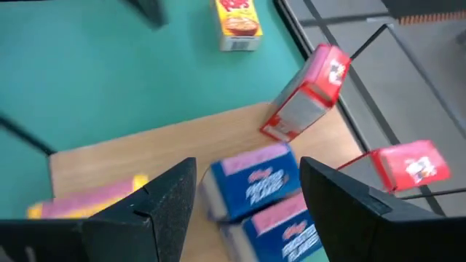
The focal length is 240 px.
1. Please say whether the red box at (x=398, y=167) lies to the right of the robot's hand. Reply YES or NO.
YES
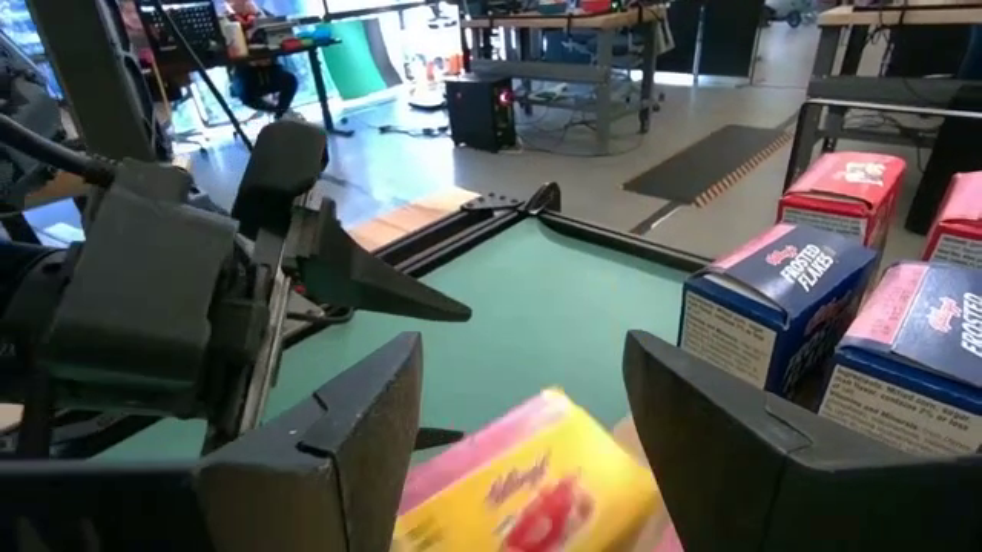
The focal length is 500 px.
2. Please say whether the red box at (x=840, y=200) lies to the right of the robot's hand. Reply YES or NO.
YES
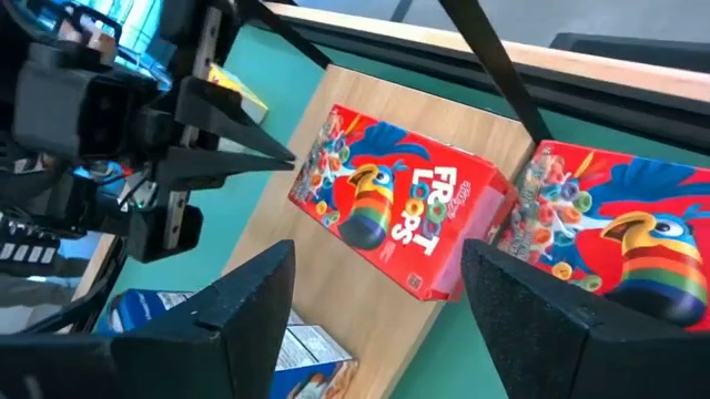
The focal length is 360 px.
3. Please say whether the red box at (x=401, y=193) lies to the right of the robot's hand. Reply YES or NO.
YES
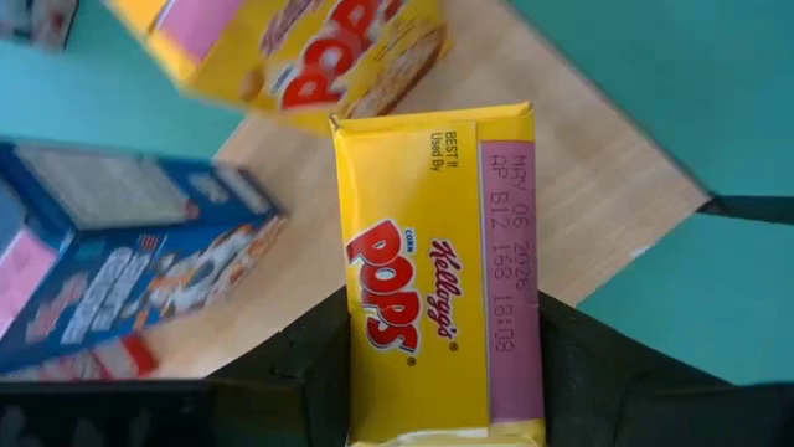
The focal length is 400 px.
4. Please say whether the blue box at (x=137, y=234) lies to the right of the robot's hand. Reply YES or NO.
NO
